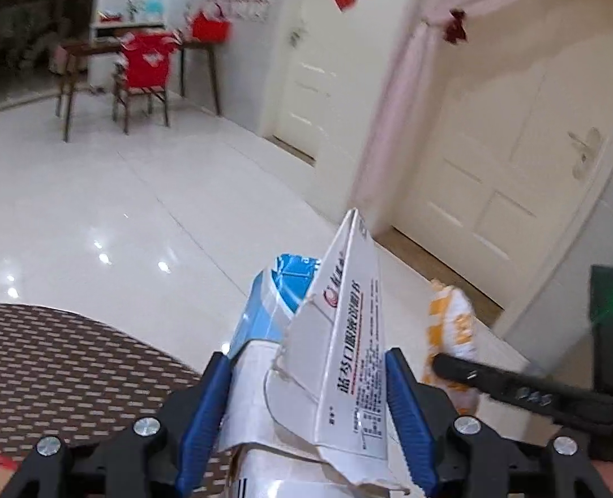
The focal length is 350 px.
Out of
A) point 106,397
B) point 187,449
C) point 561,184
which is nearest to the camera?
point 187,449

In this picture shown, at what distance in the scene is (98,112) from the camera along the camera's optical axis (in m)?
2.874

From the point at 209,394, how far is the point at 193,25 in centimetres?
352.0

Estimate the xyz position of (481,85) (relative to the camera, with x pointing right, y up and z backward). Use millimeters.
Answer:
(853, 818, -1436)

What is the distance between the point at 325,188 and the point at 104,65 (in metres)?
3.333

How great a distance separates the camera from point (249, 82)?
281.5 cm

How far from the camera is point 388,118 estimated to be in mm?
1589

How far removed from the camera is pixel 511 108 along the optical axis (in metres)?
1.367

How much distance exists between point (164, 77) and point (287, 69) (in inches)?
39.83

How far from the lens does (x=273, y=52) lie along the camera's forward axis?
2.506 meters

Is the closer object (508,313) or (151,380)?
(151,380)

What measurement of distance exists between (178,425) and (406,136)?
177.9 cm

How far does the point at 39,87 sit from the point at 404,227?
471.0 centimetres

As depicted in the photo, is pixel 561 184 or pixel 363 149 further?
pixel 363 149

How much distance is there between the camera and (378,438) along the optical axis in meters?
0.097

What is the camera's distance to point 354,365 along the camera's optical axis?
114 millimetres

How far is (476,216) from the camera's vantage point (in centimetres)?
171.9

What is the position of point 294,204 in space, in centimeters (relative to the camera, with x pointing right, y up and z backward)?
(-7.1, 26.7, -209.1)

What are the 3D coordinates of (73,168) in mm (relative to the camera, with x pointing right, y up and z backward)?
(-1554, 569, -1931)

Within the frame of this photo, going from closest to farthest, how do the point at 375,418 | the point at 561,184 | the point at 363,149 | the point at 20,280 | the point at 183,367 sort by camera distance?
1. the point at 375,418
2. the point at 183,367
3. the point at 20,280
4. the point at 561,184
5. the point at 363,149

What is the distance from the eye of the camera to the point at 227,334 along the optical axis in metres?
1.208

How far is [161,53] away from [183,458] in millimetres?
2941

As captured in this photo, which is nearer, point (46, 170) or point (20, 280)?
point (20, 280)
